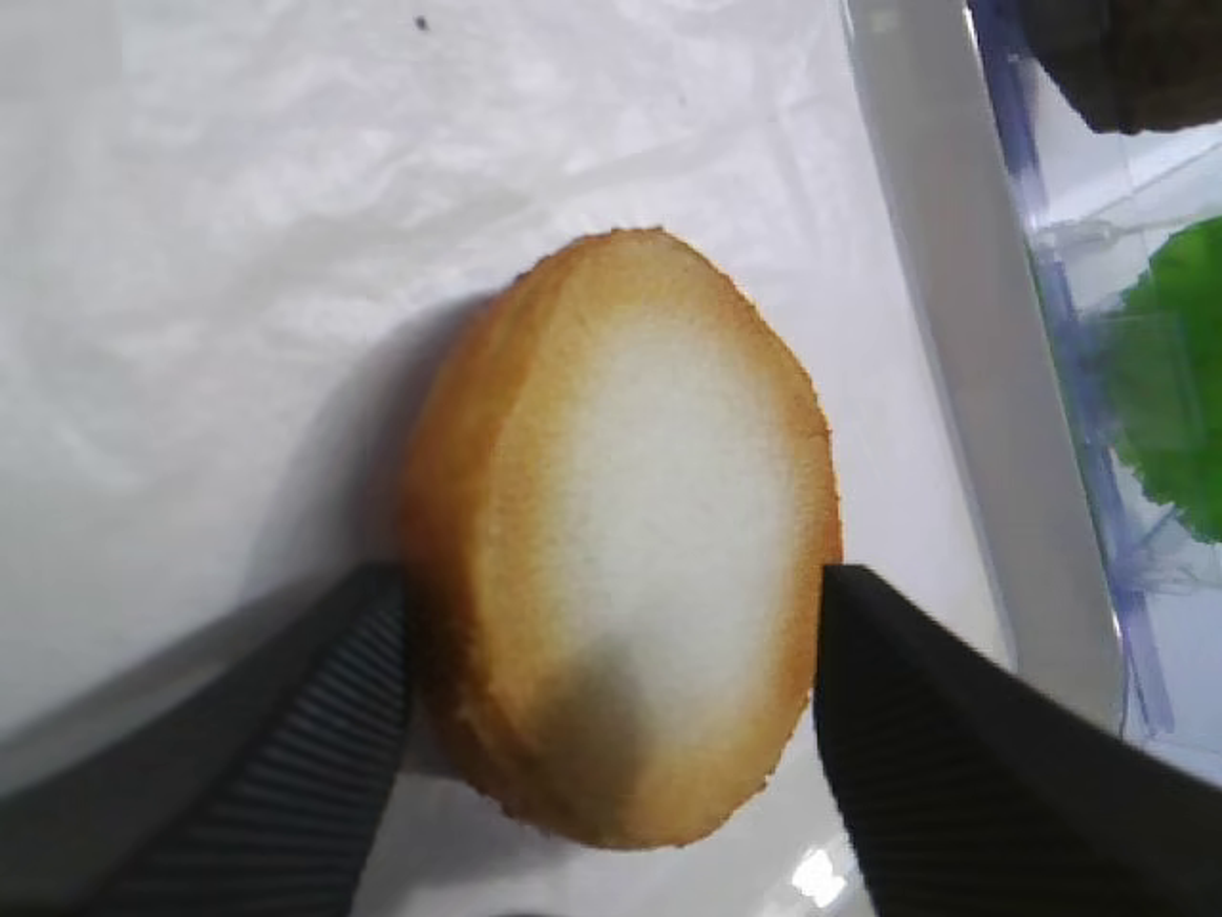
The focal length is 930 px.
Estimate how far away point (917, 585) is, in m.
0.226
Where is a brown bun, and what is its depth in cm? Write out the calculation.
Location: (621, 520)
Endpoints: (582, 240), (663, 846)
Size in pixels = sqrt((663 - 582)**2 + (846 - 240)**2) = 611 px
Real size ~ 9.3 cm
Distance from the camera = focal length * real size / size in pixels = 930 * 9.3 / 611 = 14.2 cm
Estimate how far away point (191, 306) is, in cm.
12.9
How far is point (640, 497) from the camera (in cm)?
14.3
